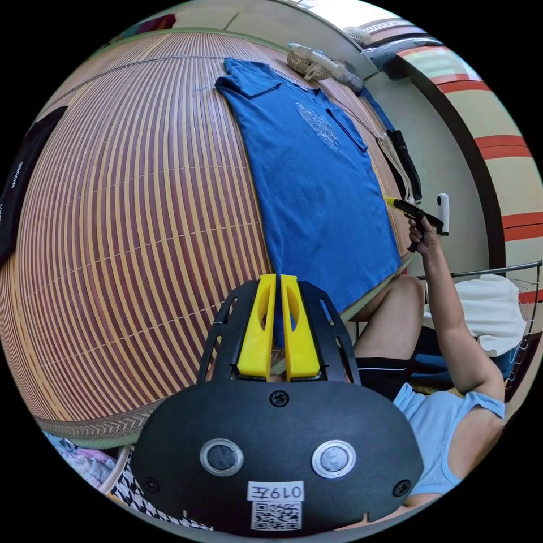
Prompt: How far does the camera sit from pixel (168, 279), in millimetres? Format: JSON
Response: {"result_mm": 202}

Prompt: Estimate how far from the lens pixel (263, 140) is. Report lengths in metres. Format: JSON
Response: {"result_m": 0.282}

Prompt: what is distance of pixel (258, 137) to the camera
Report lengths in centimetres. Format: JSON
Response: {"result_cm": 27.4}

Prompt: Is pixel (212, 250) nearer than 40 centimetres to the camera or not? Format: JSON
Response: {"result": true}

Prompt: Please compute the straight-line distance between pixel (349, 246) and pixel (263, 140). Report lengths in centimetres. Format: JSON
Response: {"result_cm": 38.0}

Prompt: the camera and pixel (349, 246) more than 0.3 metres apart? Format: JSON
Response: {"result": true}

